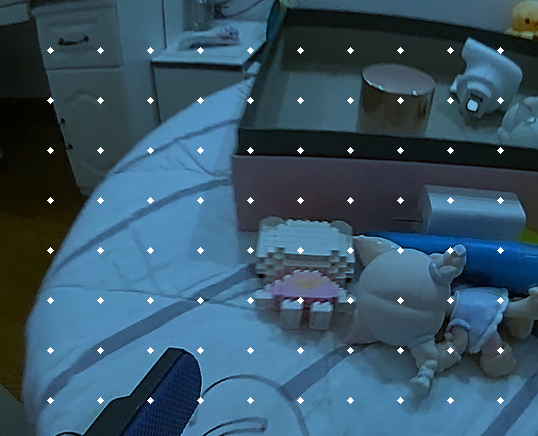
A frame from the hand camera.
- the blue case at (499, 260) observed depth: 15.6 cm
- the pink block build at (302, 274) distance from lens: 17.8 cm
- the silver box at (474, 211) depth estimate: 18.2 cm
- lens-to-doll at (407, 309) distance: 15.3 cm
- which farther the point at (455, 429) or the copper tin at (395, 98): the copper tin at (395, 98)
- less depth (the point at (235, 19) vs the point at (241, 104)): the point at (241, 104)
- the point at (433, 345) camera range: 15.4 cm
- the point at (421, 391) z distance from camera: 14.7 cm
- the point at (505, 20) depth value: 116.3 cm
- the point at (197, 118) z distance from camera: 32.0 cm
